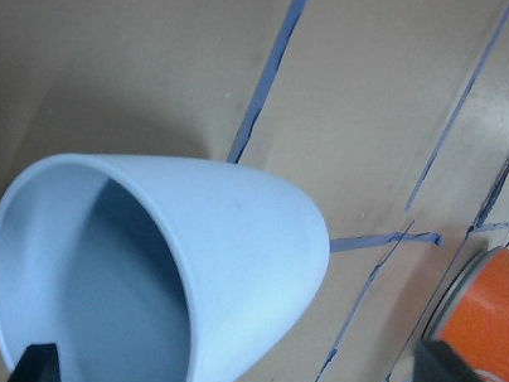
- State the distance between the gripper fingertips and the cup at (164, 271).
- 7.8 cm
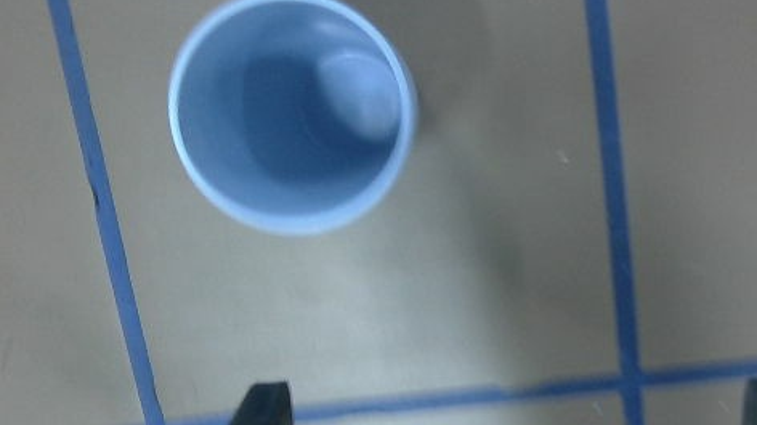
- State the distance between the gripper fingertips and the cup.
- 22.4 cm
